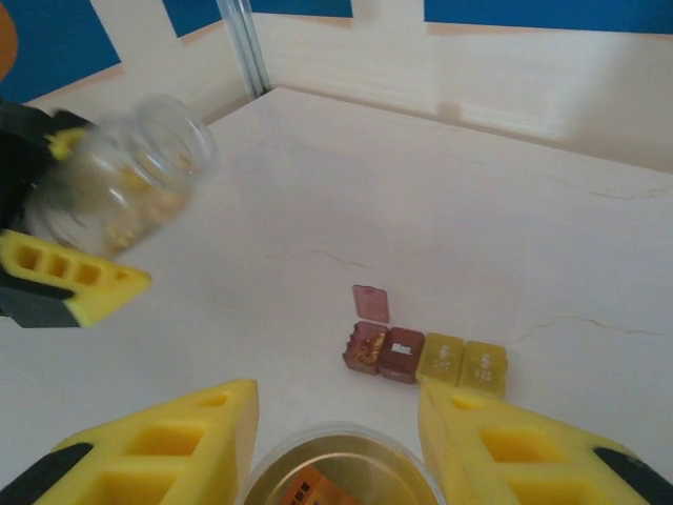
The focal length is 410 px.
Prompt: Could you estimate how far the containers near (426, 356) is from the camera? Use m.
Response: approximately 0.302 m

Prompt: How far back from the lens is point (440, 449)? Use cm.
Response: approximately 7.5 cm

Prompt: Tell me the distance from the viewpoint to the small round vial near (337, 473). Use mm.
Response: approximately 95 mm

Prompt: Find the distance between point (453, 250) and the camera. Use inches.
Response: approximately 16.0 in

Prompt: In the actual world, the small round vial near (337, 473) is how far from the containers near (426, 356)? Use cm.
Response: approximately 21.9 cm

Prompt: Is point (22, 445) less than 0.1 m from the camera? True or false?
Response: false

